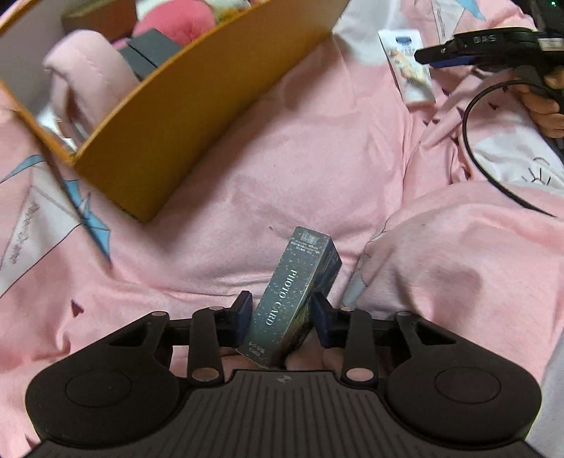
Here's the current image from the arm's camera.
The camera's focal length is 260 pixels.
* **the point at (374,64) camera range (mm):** 273
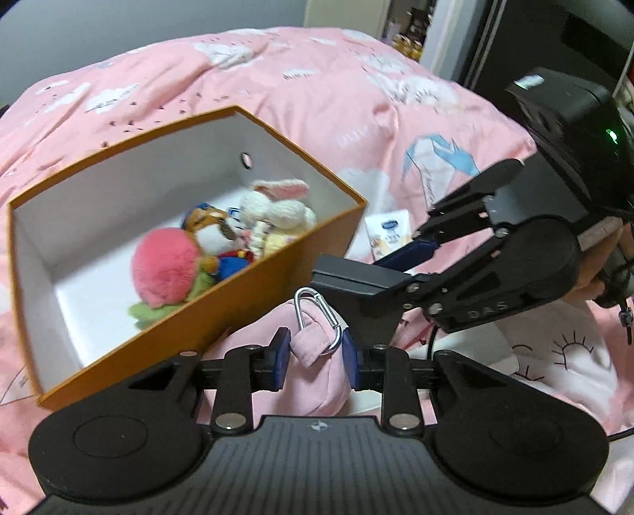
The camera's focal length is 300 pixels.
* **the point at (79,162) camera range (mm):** 217
